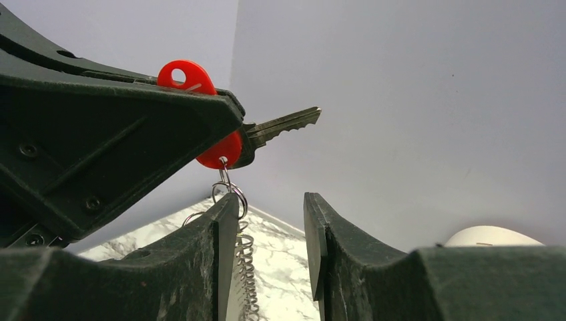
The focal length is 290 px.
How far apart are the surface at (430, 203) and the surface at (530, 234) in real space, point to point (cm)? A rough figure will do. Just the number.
18
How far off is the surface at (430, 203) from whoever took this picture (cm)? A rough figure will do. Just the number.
63
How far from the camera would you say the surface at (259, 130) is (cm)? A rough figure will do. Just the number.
13
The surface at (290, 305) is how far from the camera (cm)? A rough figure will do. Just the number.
58
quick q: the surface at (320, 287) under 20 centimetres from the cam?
Yes.
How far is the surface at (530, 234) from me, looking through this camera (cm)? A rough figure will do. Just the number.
55
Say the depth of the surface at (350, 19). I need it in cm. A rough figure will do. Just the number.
62
